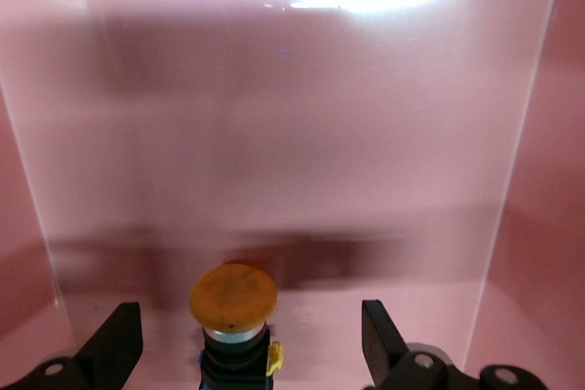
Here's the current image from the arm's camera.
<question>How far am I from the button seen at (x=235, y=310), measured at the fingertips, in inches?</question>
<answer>0.3 in</answer>
